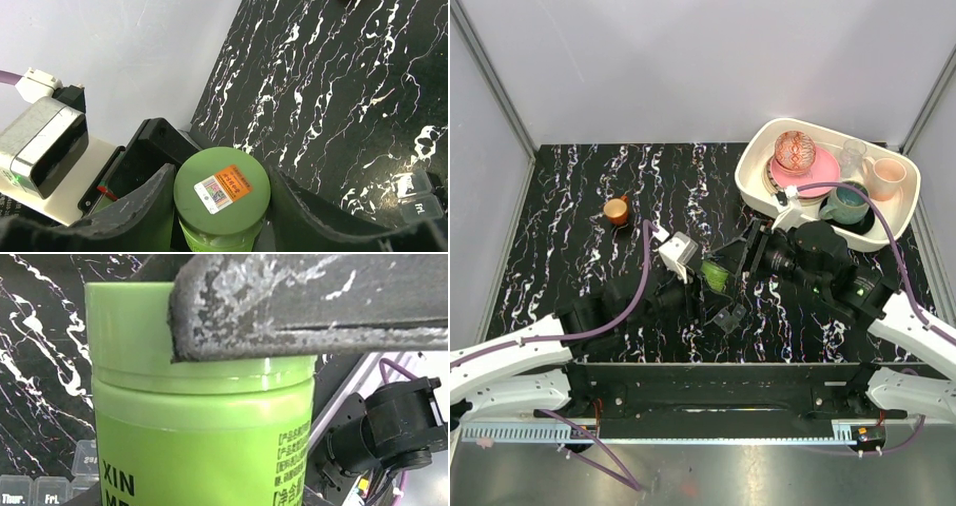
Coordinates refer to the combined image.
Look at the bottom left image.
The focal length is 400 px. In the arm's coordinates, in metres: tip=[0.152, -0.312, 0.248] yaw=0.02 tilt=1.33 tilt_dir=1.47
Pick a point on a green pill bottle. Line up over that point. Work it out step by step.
Green pill bottle: at (199, 481)
Going straight down, the gripper lands at: (201, 474)
Error right in the image ≈ -0.030 m
Error up in the image ≈ -0.023 m
Image right, in the arm's axes = (cos(yaw), sin(yaw)) = (cos(0.02), sin(0.02)) = (1.000, 0.020)
Image up, in the arm's axes = (-sin(yaw), cos(yaw)) = (-0.020, 1.000)
Move = error right * image right + error up * image up = -0.030 * (1.000, 0.020) + (-0.023) * (-0.020, 1.000) = (-0.030, -0.024) m
Goal = tip + move = (0.152, -0.312) + (-0.030, -0.024) = (0.122, -0.336) m
Distance to move = sqrt((-0.030)^2 + (-0.024)^2) = 0.038 m
Lined up already (within 0.02 m)? 0.038 >= 0.02, so no
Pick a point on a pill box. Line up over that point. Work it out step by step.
Pill box: at (47, 495)
Going straight down, the gripper lands at: (201, 474)
Error right in the image ≈ -0.036 m
Error up in the image ≈ 0.037 m (measured parallel to the ground, though from here the point appears below the landing spot)
Image right, in the arm's axes = (cos(yaw), sin(yaw)) = (cos(0.02), sin(0.02)) = (1.000, 0.020)
Image up, in the arm's axes = (-sin(yaw), cos(yaw)) = (-0.020, 1.000)
Move = error right * image right + error up * image up = -0.036 * (1.000, 0.020) + 0.037 * (-0.020, 1.000) = (-0.037, 0.036) m
Goal = tip + move = (0.152, -0.312) + (-0.037, 0.036) = (0.115, -0.276) m
Distance to move = sqrt((-0.037)^2 + 0.036^2) = 0.052 m
Lined up already (within 0.02 m)? 0.052 >= 0.02, so no
